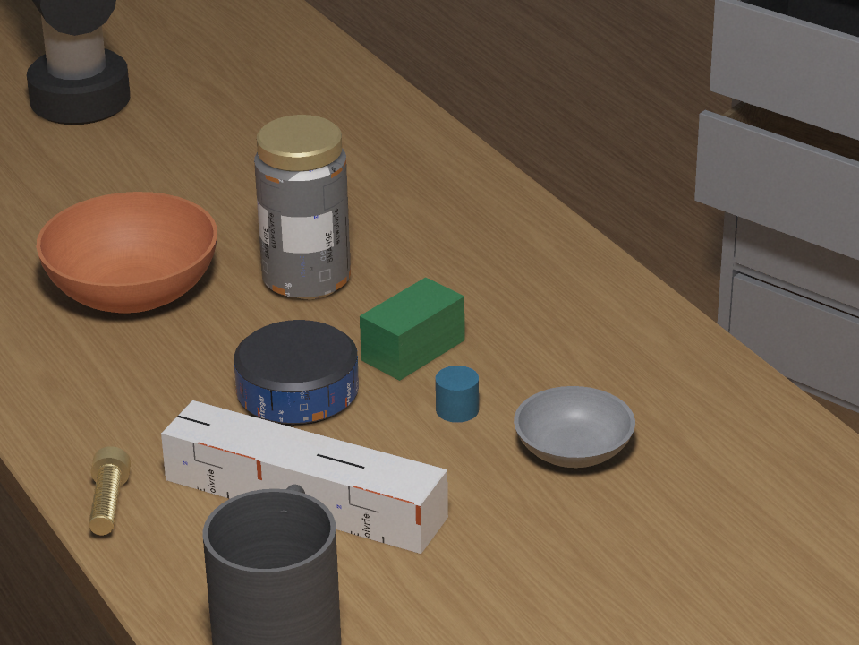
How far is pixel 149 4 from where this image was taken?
2.100 m

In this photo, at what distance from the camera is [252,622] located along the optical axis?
1298 millimetres

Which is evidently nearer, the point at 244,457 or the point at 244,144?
the point at 244,457

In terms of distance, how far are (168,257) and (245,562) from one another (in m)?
0.413

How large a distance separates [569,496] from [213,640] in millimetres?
269

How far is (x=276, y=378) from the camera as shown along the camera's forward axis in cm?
153.3

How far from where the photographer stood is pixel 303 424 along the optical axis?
5.070ft

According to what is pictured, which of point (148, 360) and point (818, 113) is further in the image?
point (818, 113)

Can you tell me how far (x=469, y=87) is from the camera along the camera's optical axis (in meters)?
3.735

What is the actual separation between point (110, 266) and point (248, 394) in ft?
0.731

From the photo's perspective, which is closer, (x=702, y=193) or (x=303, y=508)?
(x=303, y=508)

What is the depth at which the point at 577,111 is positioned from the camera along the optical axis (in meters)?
3.660

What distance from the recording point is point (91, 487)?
1493mm

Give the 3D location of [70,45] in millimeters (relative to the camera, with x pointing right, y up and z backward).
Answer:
(-297, 229, -1883)

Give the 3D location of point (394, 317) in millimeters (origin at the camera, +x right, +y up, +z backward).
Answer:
(-25, 3, -1584)

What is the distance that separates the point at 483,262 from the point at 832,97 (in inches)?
40.91

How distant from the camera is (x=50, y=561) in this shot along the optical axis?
8.977 ft
